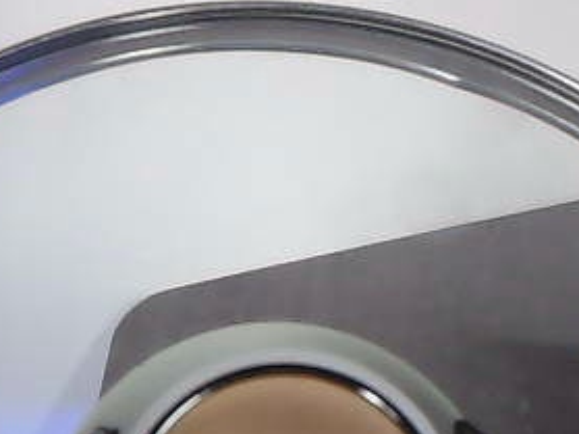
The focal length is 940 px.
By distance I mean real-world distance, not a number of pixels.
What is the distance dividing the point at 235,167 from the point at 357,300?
0.152 metres

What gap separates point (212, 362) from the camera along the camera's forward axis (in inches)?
4.81

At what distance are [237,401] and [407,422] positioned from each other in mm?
21

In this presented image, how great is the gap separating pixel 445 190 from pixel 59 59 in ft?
1.921

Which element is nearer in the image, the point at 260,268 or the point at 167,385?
the point at 167,385

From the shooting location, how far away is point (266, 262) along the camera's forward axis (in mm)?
838

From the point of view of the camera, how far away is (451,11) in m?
0.721

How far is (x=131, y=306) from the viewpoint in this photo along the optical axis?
870 mm

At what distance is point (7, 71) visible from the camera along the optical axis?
7.22 inches

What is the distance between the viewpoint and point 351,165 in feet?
2.498

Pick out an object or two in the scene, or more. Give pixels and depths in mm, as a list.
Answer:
- lid (229, 210): 805 mm

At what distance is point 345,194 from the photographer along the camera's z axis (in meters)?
0.779

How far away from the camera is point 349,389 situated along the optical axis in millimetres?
116

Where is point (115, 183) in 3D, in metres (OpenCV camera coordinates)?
(-0.148, -0.028, 0.802)

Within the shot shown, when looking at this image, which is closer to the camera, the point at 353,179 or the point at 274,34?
the point at 274,34

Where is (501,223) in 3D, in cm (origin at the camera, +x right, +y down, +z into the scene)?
(16.0, 0.5, 71.3)

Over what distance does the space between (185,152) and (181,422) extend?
67.1 cm

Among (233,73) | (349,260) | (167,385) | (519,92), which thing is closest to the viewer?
(167,385)
